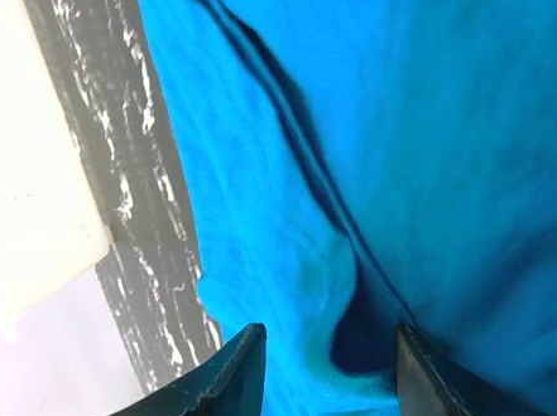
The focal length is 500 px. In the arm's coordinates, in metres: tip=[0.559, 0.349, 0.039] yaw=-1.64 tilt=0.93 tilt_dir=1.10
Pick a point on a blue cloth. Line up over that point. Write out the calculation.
Blue cloth: pixel (471, 150)
Where the gripper would land: (334, 327)
Error right in the image ≈ 0.031 m
Error up in the image ≈ 0.061 m
Image right, in the arm's axes = (cos(yaw), sin(yaw)) = (cos(-1.64), sin(-1.64)) = (-0.069, -0.998)
Image up, in the arm's axes = (-sin(yaw), cos(yaw)) = (0.998, -0.069)
Move = error right × image right + error up × image up = 0.031 × (-0.069, -0.998) + 0.061 × (0.998, -0.069) = (0.059, -0.035) m
Target = tip + move = (0.559, 0.349) + (0.059, -0.035) = (0.618, 0.314) m
Length of the move = √(0.059² + (-0.035)²) = 0.069 m
Lined up before the move (within 0.02 m)? 0.069 ≥ 0.02, so no
